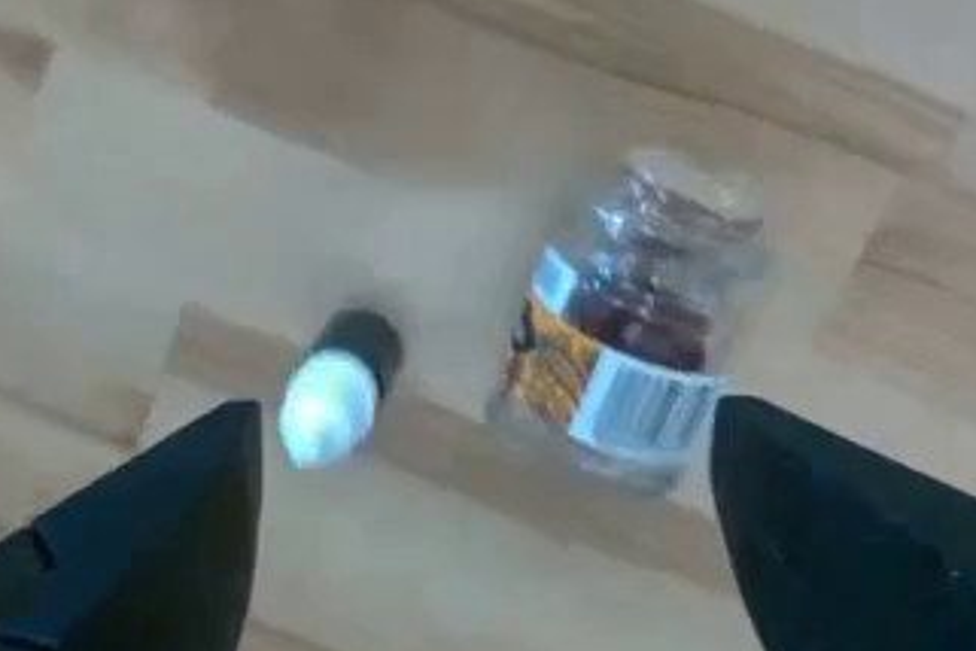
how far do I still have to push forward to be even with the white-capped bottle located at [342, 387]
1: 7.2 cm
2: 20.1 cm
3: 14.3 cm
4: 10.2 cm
1: 7.2 cm

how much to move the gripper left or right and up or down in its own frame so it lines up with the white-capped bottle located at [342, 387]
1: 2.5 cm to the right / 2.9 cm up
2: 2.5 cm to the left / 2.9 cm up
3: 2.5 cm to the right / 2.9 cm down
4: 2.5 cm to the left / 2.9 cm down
4: 2.5 cm to the left / 2.9 cm down

